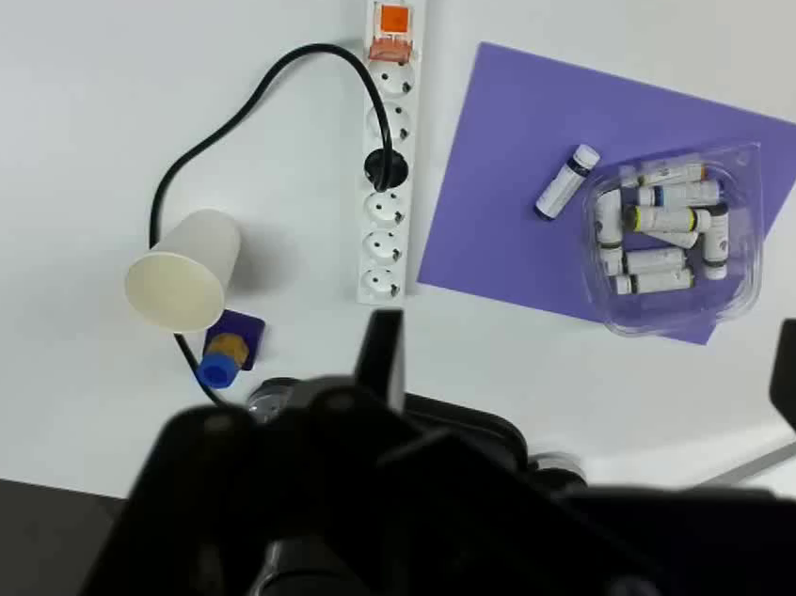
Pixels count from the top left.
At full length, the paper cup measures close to 11.7 centimeters.
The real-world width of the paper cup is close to 7.8 centimeters.
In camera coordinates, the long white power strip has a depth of 55.7 centimeters.
